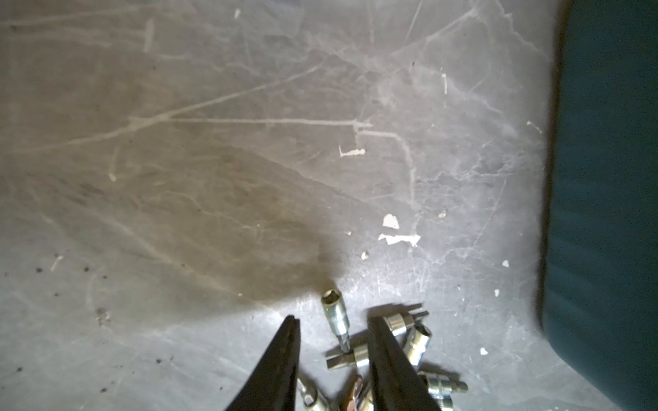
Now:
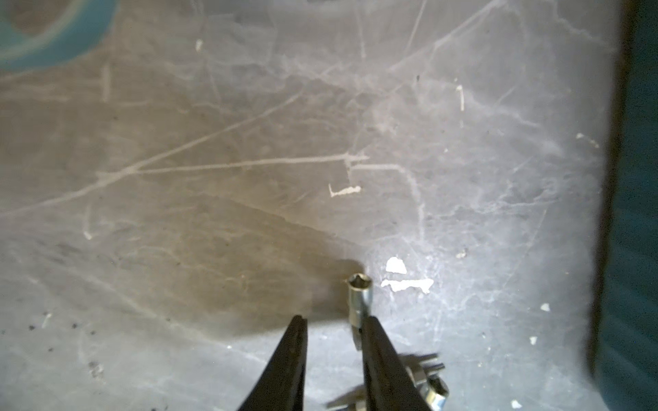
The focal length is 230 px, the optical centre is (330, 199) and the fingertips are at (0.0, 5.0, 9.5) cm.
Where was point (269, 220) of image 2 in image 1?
[286, 174]
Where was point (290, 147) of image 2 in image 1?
[308, 110]
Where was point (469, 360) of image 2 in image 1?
[447, 310]
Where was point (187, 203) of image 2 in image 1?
[213, 153]
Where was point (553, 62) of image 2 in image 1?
[510, 63]
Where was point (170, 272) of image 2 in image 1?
[190, 218]
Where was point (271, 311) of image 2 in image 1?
[282, 260]
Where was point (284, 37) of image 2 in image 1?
[310, 17]
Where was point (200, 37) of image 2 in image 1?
[239, 7]
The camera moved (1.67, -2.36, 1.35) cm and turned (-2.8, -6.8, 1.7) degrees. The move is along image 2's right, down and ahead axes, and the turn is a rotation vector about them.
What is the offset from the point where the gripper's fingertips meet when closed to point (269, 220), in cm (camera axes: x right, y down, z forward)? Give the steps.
In image 1: (286, 174)
Lens distortion: small
Without the rotation = (286, 174) rotated by (2.8, 6.8, -1.7) degrees = (313, 164)
Shift in y = 164 − 220 = -56 px
Pixels from centre = 164 − 199 = -35 px
Depth = (focal length × move down − pixels from centre × move ahead) / shift = (230 × (-2.36) − (-35) × 1.35) / (-56) = (-542.8 − (-47.25)) / (-56) = -495.55 / (-56) = 8.8 cm
Right of the camera = (x − centre x) × depth / focal length = (269 − 330) × 8.8 / 230 = -2.3 cm
Down from the camera = (y − centre y) × depth / focal length = (220 − 199) × 8.8 / 230 = 0.8 cm
Offset = (right, down, depth) − fingertips = (-2.3, 0.8, 8.8) − (0.0, 5.0, 9.5) = (-2.3, -4.2, -0.7) cm
Between the fingers? no
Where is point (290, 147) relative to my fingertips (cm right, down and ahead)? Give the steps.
In image 1: (308, 110)
Lens distortion: small
Without the rotation = (308, 110) rotated by (2.8, 6.8, -1.7) degrees = (332, 98)
Shift in y = 98 − 147 = -49 px
Pixels from centre = 98 − 199 = -101 px
Depth = (focal length × move down − pixels from centre × move ahead) / shift = (230 × (-2.36) − (-101) × 1.35) / (-49) = (-542.8 − (-136.35)) / (-49) = -406.45 / (-49) = 8.3 cm
Right of the camera = (x − centre x) × depth / focal length = (290 − 330) × 8.3 / 230 = -1.4 cm
Down from the camera = (y − centre y) × depth / focal length = (147 − 199) × 8.3 / 230 = -1.9 cm
Offset = (right, down, depth) − fingertips = (-1.4, -1.9, 8.3) − (0.0, 5.0, 9.5) = (-1.4, -6.9, -1.2) cm
Between the fingers? no
